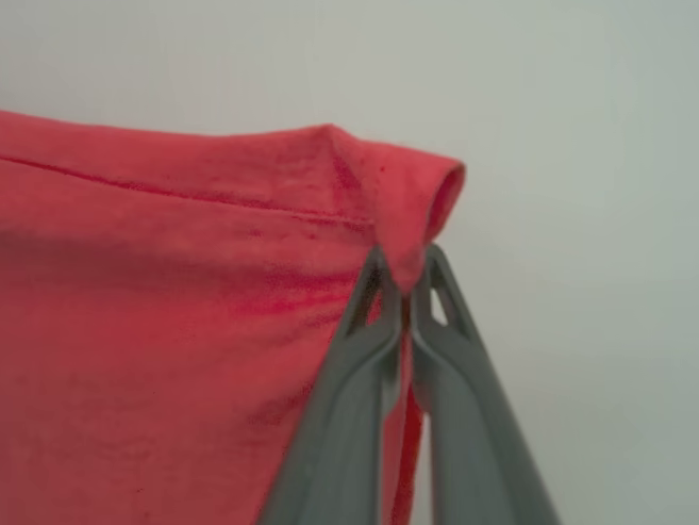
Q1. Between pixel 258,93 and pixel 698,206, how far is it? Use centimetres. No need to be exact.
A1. around 21 centimetres

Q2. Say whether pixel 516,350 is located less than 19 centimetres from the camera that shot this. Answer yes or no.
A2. no

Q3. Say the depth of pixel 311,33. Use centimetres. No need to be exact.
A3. around 24 centimetres

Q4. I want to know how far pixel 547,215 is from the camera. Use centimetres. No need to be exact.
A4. around 23 centimetres

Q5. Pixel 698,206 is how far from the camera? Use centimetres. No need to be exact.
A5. around 22 centimetres

